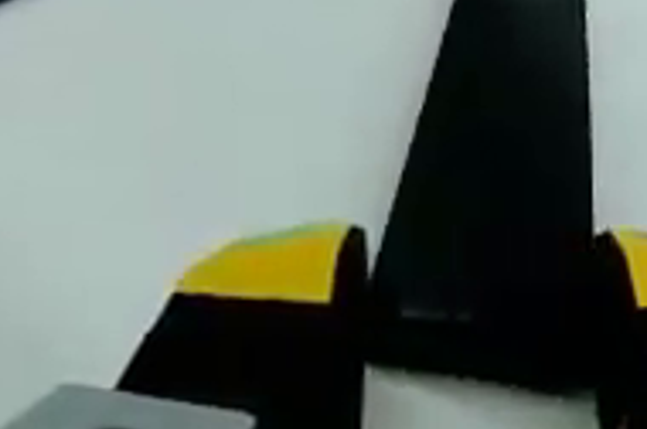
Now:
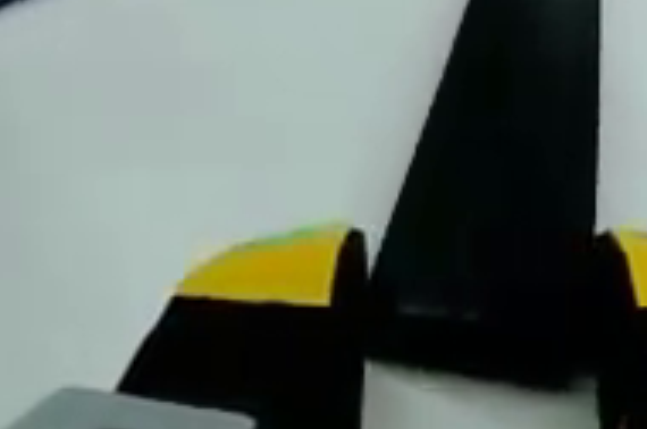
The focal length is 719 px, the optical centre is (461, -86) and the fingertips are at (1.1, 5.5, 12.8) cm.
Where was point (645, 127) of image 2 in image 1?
[627, 128]
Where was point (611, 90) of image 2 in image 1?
[599, 90]
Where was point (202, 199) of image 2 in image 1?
[172, 201]
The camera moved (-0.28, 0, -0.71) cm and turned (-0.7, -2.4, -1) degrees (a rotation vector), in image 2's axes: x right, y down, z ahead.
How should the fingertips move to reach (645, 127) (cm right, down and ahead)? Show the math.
Match in image 1: (627, 128)
Lens distortion: too large to triangulate
Depth by eye ≈ 16.1 cm
Right of the camera ≈ 4.4 cm
Down from the camera ≈ 5.0 cm
Offset = (right, down, depth) − fingertips = (4.4, 5.0, 16.1) − (1.1, 5.5, 12.8) = (3.3, -0.5, 3.3) cm
Between the fingers? no
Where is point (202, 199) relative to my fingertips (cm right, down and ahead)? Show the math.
Match in image 1: (172, 201)
Lens distortion: too large to triangulate
Depth by eye ≈ 13.5 cm
Right of the camera ≈ -5.4 cm
Down from the camera ≈ 6.0 cm
Offset = (right, down, depth) − fingertips = (-5.4, 6.0, 13.5) − (1.1, 5.5, 12.8) = (-6.5, 0.5, 0.7) cm
Between the fingers? no
